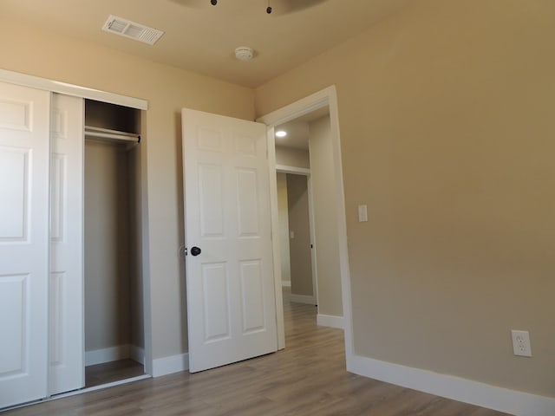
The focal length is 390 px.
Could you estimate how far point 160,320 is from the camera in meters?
3.10

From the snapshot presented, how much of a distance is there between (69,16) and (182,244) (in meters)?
1.81

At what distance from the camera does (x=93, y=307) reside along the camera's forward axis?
11.5ft

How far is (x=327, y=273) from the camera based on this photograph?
4762 millimetres

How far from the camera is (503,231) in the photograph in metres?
2.16

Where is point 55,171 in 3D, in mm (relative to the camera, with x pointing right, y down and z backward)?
(-1572, -260, -2768)

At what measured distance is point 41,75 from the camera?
2.72m

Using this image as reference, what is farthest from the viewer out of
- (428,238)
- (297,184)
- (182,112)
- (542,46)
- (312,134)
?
(297,184)

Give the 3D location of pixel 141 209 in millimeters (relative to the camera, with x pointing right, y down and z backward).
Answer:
(-1133, 11, -3270)

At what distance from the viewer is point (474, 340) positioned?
2.26 meters

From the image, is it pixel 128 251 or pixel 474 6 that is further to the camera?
pixel 128 251

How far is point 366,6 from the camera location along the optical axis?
2.62 meters

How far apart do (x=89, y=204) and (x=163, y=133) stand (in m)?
1.00

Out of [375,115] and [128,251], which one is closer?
[375,115]

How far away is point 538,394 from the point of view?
201 cm

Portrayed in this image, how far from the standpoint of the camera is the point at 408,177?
8.61 ft

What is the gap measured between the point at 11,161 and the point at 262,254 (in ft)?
6.67

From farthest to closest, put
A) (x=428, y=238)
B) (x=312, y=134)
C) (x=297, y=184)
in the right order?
(x=297, y=184) > (x=312, y=134) > (x=428, y=238)

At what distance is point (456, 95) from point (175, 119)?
2198 mm

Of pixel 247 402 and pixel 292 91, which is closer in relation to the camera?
pixel 247 402

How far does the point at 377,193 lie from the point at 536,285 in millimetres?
1110

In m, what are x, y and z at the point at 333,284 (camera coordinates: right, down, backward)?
(0.67, 0.92, -4.67)

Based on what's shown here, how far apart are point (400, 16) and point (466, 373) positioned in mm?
2331
